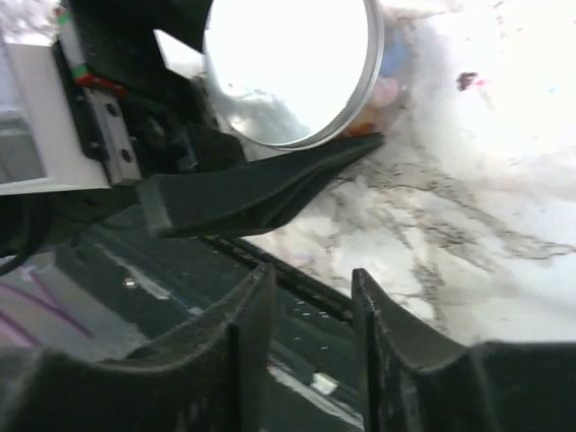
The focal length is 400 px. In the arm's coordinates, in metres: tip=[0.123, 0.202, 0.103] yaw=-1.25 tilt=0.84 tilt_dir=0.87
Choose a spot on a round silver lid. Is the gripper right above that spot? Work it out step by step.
Round silver lid: at (292, 46)
Where the gripper would land: (401, 235)
Error right in the picture ≈ -0.022 m
Error up in the picture ≈ 0.090 m
Picture right, in the arm's axes = (cos(yaw), sin(yaw)) = (cos(-1.25), sin(-1.25)) = (0.315, -0.949)
Picture up, in the arm's axes = (-sin(yaw), cos(yaw)) = (0.949, 0.315)
Move = error right × picture right + error up × picture up = -0.022 × (0.315, -0.949) + 0.090 × (0.949, 0.315) = (0.078, 0.049) m
Goal = tip + move = (0.123, 0.202) + (0.078, 0.049) = (0.201, 0.251) m
Length of the move = √(0.078² + 0.049²) = 0.092 m
Lined up (within 0.02 m)? 0.092 ≥ 0.02, so no
